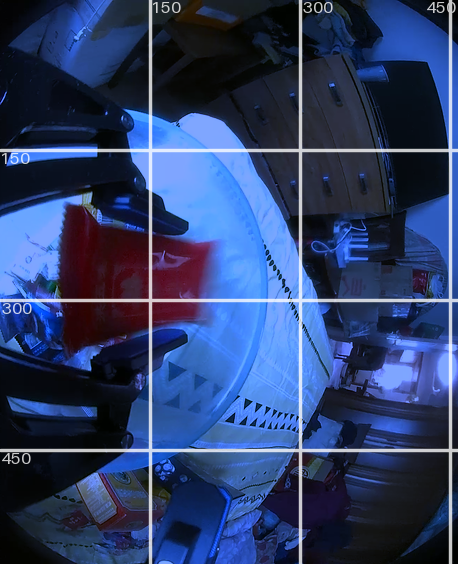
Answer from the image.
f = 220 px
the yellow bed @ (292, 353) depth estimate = 25 in.
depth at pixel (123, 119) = 2 in.
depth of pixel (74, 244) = 3 in.
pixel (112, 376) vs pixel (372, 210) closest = Pixel (112, 376).
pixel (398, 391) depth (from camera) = 120 in.
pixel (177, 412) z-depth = 8 in.
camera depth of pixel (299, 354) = 27 in.
